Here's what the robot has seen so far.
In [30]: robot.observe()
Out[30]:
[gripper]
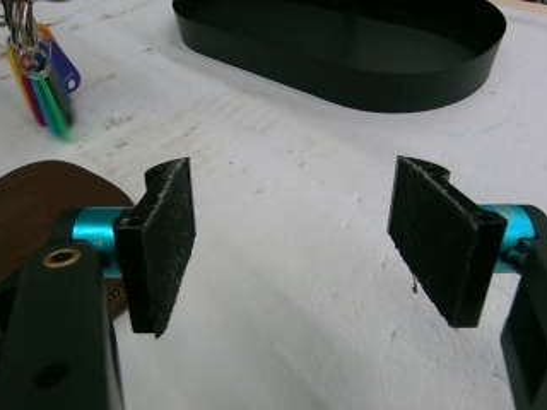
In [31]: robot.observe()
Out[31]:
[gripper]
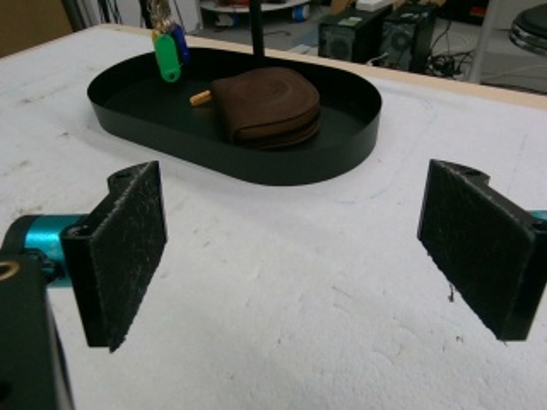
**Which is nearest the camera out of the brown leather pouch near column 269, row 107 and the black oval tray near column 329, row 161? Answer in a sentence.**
Measured from the camera, the closer of the brown leather pouch near column 269, row 107 and the black oval tray near column 329, row 161 is the black oval tray.

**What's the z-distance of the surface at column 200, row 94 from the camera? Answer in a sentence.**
The camera sees the surface at column 200, row 94 at a depth of 15.0 in.

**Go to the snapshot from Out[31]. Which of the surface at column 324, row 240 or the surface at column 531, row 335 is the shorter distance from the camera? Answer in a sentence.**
In the depth comparison of the surface at column 324, row 240 and the surface at column 531, row 335, the closer one is the surface at column 531, row 335.

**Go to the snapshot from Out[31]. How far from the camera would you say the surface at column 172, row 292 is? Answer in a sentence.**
Seen from the camera, the surface at column 172, row 292 lies at a depth of 8.2 in.

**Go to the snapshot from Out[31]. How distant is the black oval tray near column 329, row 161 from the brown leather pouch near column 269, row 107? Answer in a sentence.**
Measured in 3D, the distance from the brown leather pouch near column 269, row 107 to the black oval tray near column 329, row 161 is 3.0 in.

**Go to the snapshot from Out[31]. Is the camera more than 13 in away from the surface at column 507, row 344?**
no

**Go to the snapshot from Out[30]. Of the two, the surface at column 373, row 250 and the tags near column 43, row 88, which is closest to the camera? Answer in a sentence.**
Between the tags near column 43, row 88 and the surface at column 373, row 250, the nearer to the camera turns out to be the surface at column 373, row 250.

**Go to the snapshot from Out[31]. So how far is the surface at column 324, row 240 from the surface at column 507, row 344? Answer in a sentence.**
The direct distance between the surface at column 324, row 240 and the surface at column 507, row 344 works out to 4.1 in.

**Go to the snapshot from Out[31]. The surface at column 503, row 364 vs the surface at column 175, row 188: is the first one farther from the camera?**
no

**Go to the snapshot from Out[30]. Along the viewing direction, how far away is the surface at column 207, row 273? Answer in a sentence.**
The depth at the surface at column 207, row 273 is 7.1 in.

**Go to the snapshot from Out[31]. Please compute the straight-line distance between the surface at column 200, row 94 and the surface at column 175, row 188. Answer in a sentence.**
The surface at column 175, row 188 lies at a distance from the surface at column 200, row 94 of about 5.6 in.

